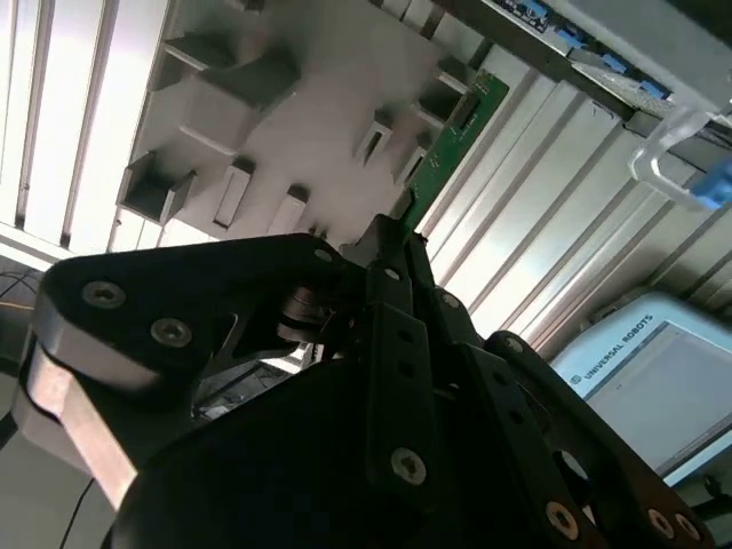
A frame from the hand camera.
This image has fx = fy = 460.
How far from the camera would you say pixel (563,135) is? -> around 338 millimetres
Which is closer to the camera if you compare the tray located at (310,114) and the pendant located at (652,366)? -> the tray
Work out which of pixel (456,525) and pixel (166,169) is closer to the camera. -> pixel (456,525)
Distance of the green stick located at (446,142) from the lens? -> around 155 millimetres
40 millimetres: is pixel (85,410) farther than that from the camera? -> yes
